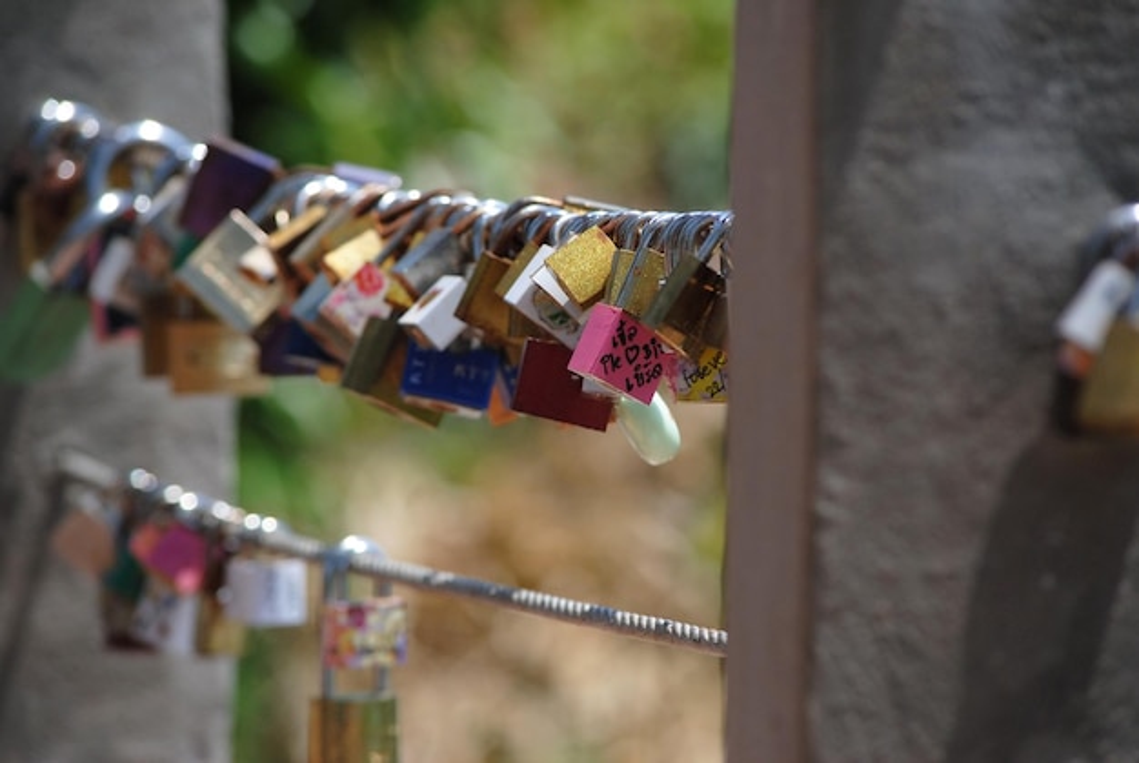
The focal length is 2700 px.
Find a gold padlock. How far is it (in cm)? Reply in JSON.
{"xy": [213, 359], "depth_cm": 137.4}
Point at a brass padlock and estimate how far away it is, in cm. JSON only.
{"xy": [694, 297], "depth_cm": 93.5}
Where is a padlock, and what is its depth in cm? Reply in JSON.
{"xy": [623, 343], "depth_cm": 95.9}
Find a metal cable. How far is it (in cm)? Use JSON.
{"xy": [397, 569], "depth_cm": 115.1}
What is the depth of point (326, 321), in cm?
115.5
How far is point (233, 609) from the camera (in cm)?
137.4
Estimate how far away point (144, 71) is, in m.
1.558
